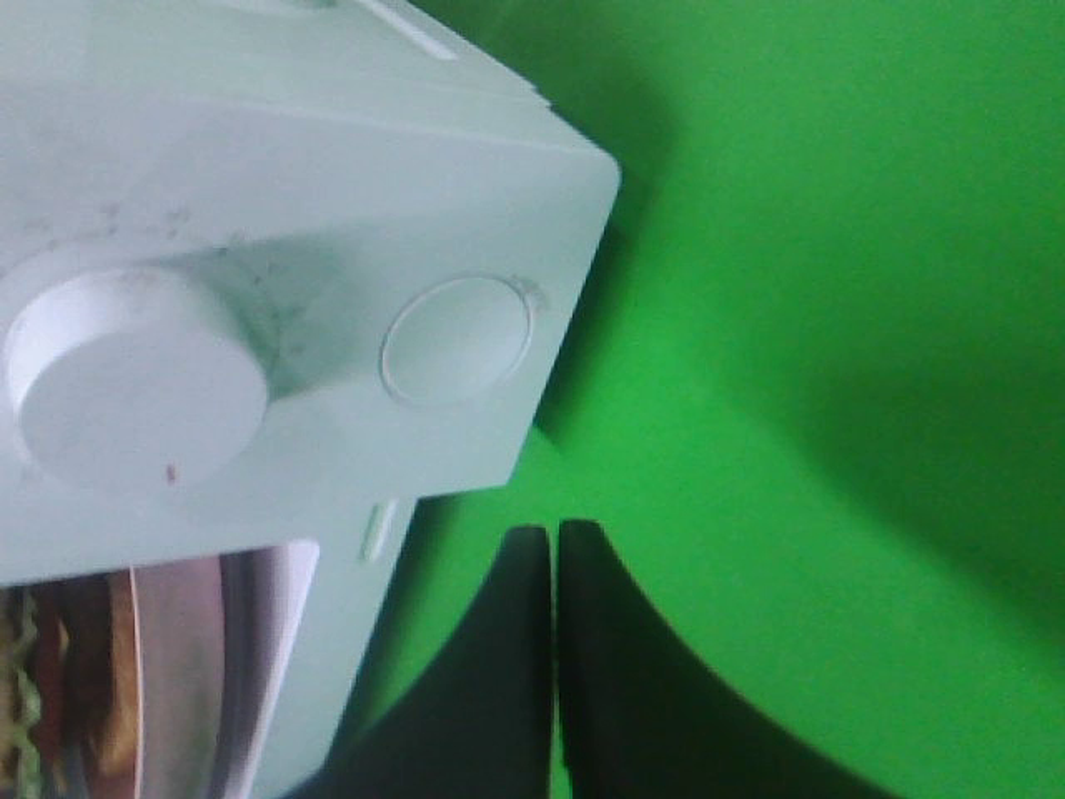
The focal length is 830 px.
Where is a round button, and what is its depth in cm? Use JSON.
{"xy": [458, 338], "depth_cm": 16.9}
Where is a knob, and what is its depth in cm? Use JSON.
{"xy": [135, 392], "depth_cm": 12.5}
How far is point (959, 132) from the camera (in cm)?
12.6
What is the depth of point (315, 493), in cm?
17.6
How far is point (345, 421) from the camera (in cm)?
16.7
